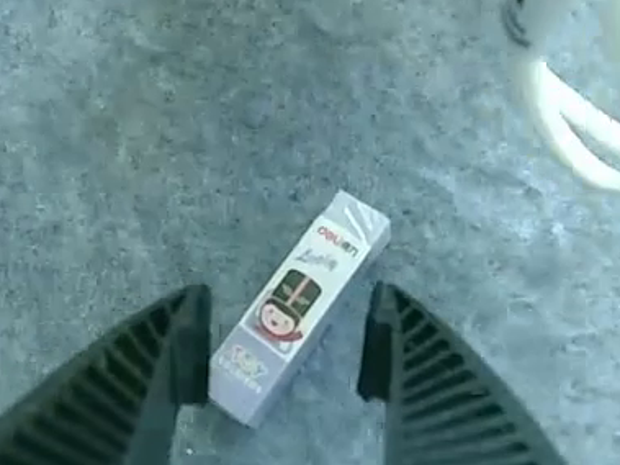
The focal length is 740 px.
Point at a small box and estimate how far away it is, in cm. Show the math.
Location: (311, 274)
Opposite edges: (221, 408), (369, 206)
Size in the image = √((369 - 221)² + (408 - 206)²) = 250 px
Actual size ≈ 6.0 cm
Distance from the camera = focal length × actual size / size in the image = 740 × 6.0 / 250 = 17.8 cm
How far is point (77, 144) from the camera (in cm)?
22.2
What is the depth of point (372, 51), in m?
0.218
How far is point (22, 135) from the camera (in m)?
0.227
